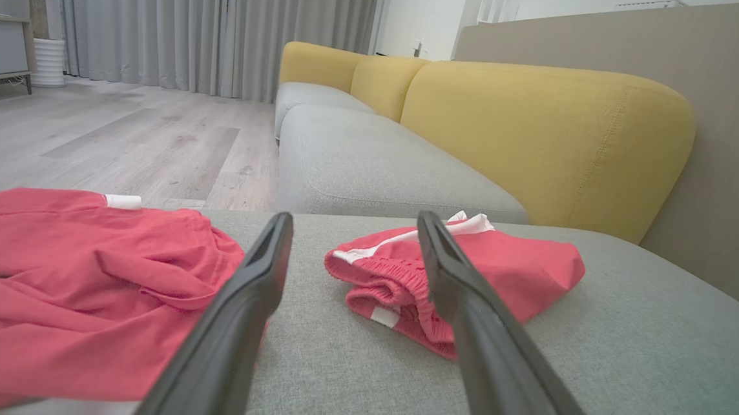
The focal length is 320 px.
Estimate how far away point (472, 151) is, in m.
1.058
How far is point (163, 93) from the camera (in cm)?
288.3
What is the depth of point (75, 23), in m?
2.726
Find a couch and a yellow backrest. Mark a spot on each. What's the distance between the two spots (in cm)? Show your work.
Couch: pixel (531, 144), depth ~ 82.5 cm
Yellow backrest: pixel (575, 136), depth ~ 71.6 cm
Difference in the image plane ~ 4.0 cm
Depth difference = 82.5 - 71.6 = 10.9 cm
Distance = sqrt(difference in the image plane**2 + depth difference**2) = sqrt(4.0**2 + 10.9**2) = 11.6 cm
